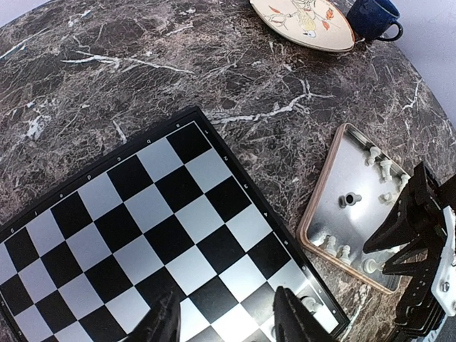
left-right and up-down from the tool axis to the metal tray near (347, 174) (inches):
right 5.9 and down 1.0
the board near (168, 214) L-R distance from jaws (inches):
left 1.9
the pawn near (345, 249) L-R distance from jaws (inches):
right 5.2
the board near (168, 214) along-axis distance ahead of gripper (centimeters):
10.7
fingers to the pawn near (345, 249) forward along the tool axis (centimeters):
11.9
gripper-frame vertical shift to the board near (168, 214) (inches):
down 1.1
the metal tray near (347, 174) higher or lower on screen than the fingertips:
higher
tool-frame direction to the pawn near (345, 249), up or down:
down
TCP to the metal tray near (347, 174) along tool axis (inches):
7.3
